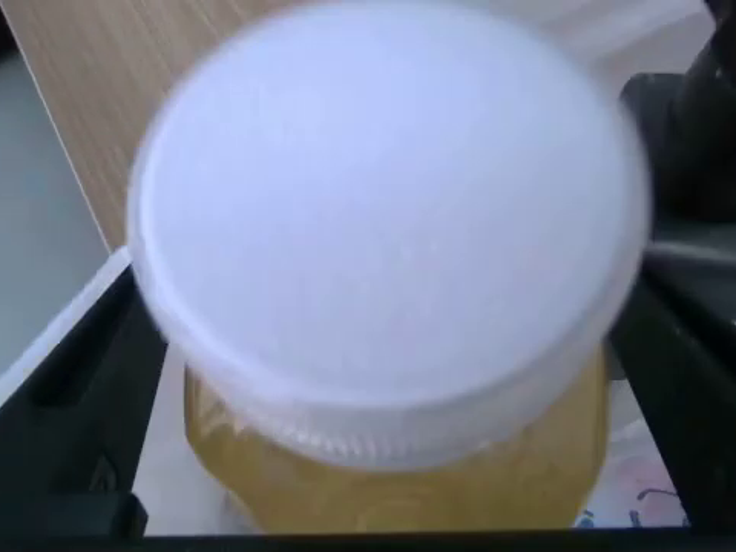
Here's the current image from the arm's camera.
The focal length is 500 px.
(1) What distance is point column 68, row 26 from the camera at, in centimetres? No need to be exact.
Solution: 32 cm.
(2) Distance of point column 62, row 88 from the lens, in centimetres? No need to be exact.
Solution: 29 cm.
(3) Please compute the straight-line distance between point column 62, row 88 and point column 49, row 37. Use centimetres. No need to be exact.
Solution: 5 cm.
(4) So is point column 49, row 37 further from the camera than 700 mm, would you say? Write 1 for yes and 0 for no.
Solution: 0
